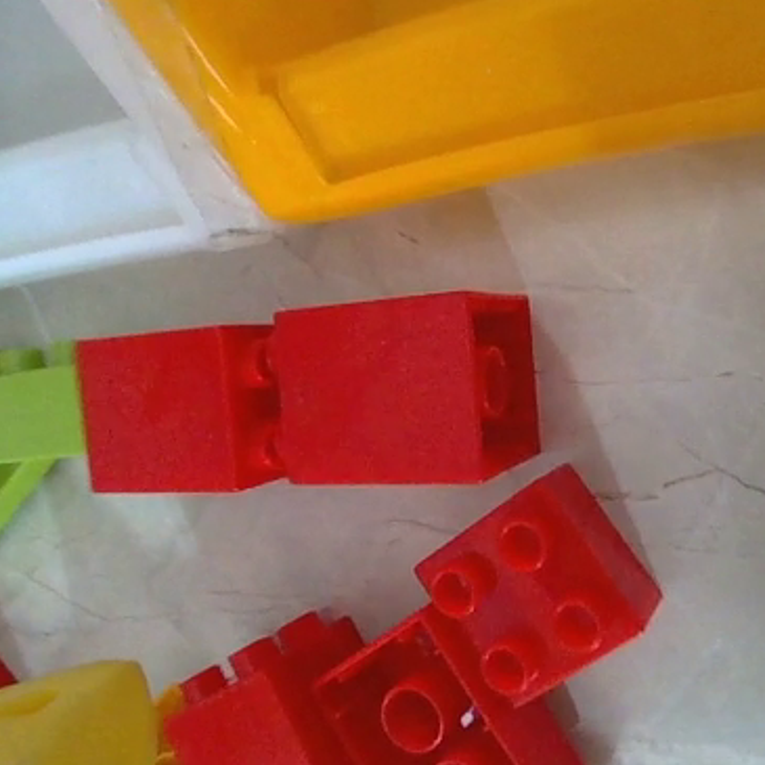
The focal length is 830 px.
Since the orange bin near (x=374, y=42) won't move, the red lego near (x=179, y=403) must go to the right in the image to meet it.
Along the image's vertical axis, the red block near (x=411, y=388) is displaced from the orange bin near (x=374, y=42) in this direction: down.
If the robot picked up the red block near (x=411, y=388), it would carry it to the red lego near (x=179, y=403) by moving it to the left in the frame.
Vertical direction in the photo, the orange bin near (x=374, y=42) to the red lego near (x=179, y=403): down.
